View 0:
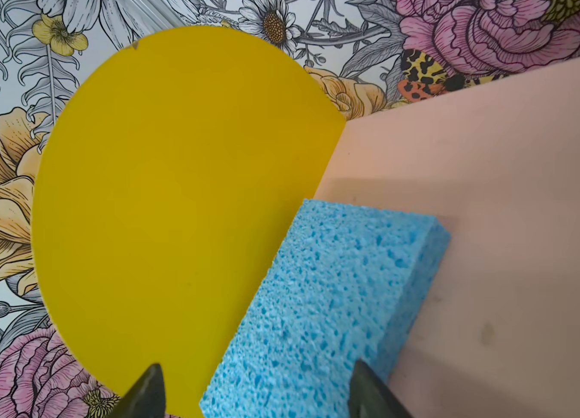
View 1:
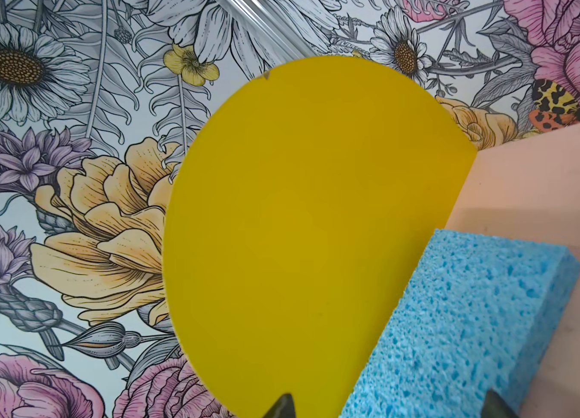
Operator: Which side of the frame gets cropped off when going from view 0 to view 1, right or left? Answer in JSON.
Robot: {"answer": "right"}
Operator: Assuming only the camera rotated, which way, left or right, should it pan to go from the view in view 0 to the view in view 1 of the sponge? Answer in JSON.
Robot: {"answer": "left"}
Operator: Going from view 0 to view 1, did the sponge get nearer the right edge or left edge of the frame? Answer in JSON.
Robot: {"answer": "right edge"}
